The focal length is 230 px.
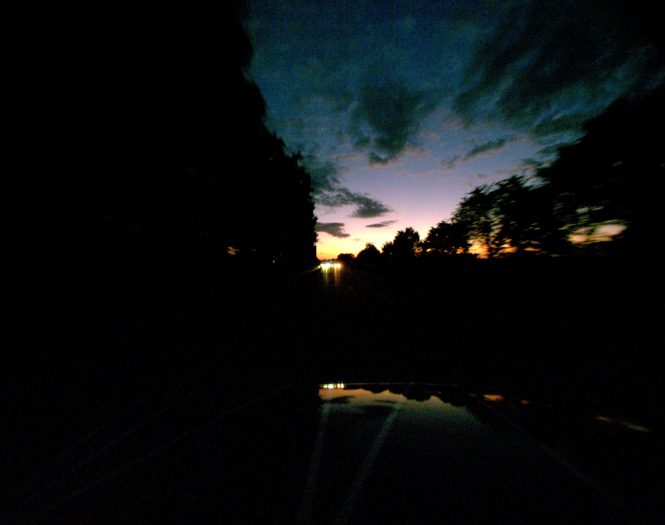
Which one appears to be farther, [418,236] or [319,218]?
[418,236]

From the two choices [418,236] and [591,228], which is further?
[418,236]

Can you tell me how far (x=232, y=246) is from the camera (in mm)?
14904

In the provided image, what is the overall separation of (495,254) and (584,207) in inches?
554

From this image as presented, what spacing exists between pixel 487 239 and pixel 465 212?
16.0ft

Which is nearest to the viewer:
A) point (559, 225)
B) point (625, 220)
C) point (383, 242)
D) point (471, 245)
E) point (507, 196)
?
point (625, 220)

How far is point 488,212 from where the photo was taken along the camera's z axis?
101ft

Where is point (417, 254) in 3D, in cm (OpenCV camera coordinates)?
(2372, -301, 6608)

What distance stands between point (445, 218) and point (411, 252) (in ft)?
83.3

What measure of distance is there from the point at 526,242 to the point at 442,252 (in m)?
19.4

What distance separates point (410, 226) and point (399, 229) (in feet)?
9.54

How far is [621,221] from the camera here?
18.9 metres

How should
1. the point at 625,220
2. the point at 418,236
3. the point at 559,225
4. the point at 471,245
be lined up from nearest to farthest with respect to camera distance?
the point at 625,220, the point at 559,225, the point at 471,245, the point at 418,236

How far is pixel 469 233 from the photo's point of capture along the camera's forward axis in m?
32.3

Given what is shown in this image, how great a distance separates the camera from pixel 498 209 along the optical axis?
92.7 ft

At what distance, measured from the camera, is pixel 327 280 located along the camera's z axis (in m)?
21.6

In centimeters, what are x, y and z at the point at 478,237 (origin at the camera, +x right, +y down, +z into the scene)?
(2027, -387, 3266)

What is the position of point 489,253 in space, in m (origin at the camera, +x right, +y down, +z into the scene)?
(20.84, -1.55, 31.34)

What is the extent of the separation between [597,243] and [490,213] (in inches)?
493

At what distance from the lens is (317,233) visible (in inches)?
1278

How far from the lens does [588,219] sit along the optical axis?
782 inches

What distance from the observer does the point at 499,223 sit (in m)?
27.5

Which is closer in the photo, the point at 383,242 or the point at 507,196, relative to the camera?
the point at 507,196
